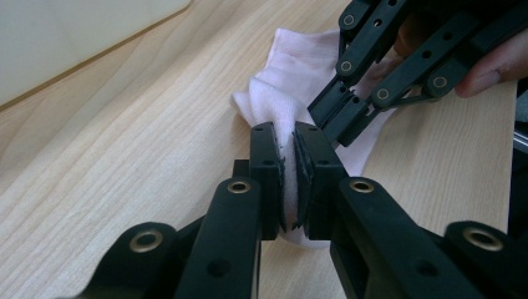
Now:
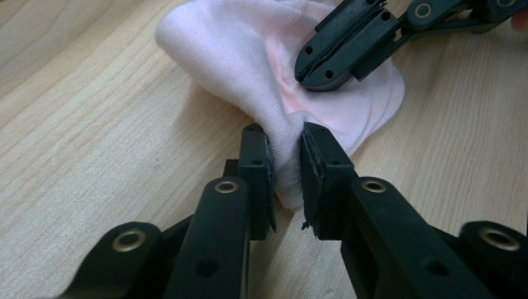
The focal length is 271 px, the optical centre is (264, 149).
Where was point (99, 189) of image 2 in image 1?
[197, 156]
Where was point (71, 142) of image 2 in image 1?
[176, 128]
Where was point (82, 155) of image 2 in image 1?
[184, 135]
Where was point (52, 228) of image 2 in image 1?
[172, 178]
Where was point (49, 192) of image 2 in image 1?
[167, 157]
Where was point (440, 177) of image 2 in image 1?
[436, 150]
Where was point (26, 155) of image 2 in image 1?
[151, 135]
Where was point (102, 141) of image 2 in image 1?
[195, 127]
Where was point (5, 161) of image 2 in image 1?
[139, 139]
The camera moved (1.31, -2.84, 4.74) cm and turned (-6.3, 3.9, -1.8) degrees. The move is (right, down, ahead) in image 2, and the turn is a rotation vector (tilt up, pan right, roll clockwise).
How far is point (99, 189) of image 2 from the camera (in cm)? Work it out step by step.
Match in image 1: (197, 156)
Lens distortion: small
With the camera's turn undone = (197, 156) rotated by (6.3, -3.9, 1.8) degrees = (177, 124)
Disparity in x = 177 − 99 = 78 px
Pixels from centre = 177 − 264 = -87 px
Depth = (focal length × move right − pixels from centre × move ahead) / disparity = (271 × 1.31 − (-87) × 4.74) / 78 = (355.01 − (-412.38)) / 78 = 767.39 / 78 = 9.8 cm
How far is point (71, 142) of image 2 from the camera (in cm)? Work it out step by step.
Match in image 1: (176, 128)
Lens distortion: small
With the camera's turn undone = (176, 128) rotated by (6.3, -3.9, 1.8) degrees = (155, 94)
Disparity in x = 155 − 71 = 84 px
Pixels from centre = 155 − 264 = -109 px
Depth = (focal length × move right − pixels from centre × move ahead) / disparity = (271 × 1.31 − (-109) × 4.74) / 84 = (355.01 − (-516.66)) / 84 = 871.67 / 84 = 10.4 cm
